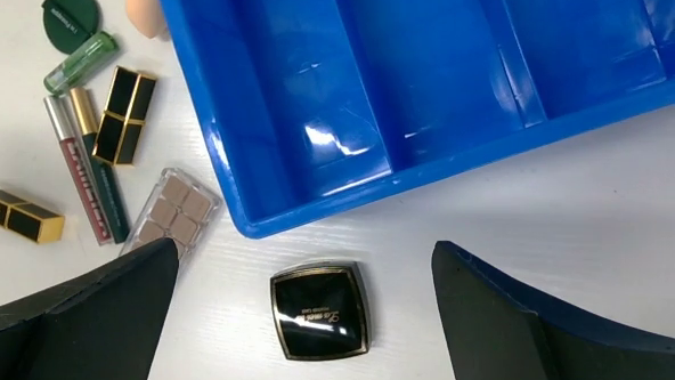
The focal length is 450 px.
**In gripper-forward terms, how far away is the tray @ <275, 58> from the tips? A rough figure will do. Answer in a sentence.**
It's 20 centimetres.

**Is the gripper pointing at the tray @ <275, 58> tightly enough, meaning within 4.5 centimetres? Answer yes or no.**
No.

